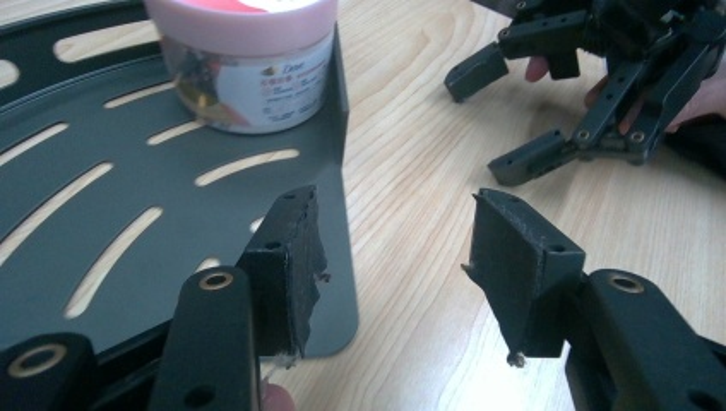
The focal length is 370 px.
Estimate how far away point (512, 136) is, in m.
0.250
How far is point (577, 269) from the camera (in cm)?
7.2
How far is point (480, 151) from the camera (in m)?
0.235
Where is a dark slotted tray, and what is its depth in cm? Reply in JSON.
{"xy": [127, 178], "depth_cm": 18.4}
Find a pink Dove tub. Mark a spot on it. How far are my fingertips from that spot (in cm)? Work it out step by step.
Where the fingertips would meet: pixel (394, 230), depth ≈ 11.4 cm
Pink Dove tub: pixel (245, 47), depth ≈ 16.7 cm
Forward = object depth - fingertip depth = 16.7 - 11.4 = 5.3 cm
Right of the fingertips ≈ -6.3 cm
Down from the fingertips ≈ -7.9 cm
Distance = sqrt(forward^2 + right^2 + down^2) = sqrt(5.3^2 + (-6.3)^2 + (-7.9)^2) = 11.4 cm
